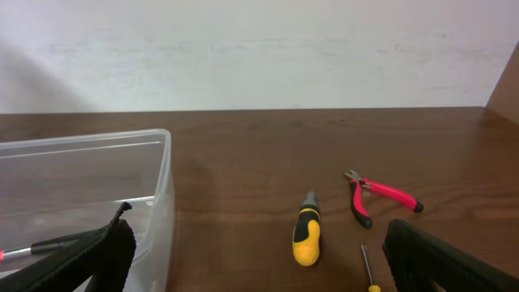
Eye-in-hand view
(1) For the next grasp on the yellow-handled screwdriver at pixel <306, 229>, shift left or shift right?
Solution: Right
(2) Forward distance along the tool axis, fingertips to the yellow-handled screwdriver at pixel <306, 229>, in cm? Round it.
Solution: Approx. 14 centimeters
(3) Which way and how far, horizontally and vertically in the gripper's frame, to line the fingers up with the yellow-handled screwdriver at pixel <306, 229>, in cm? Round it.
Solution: Right 5 centimeters, down 12 centimeters
